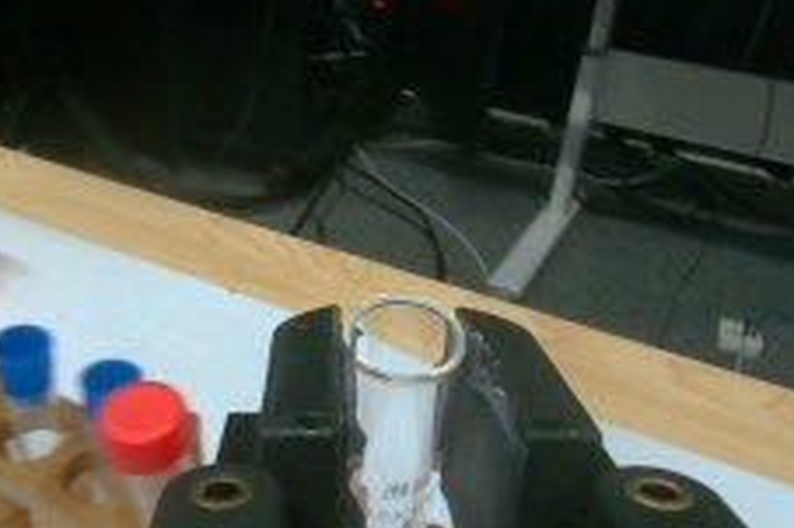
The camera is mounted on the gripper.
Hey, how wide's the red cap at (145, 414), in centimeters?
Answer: I'd say 1.9cm.
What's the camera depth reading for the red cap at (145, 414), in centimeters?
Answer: Looks like 17.3cm.
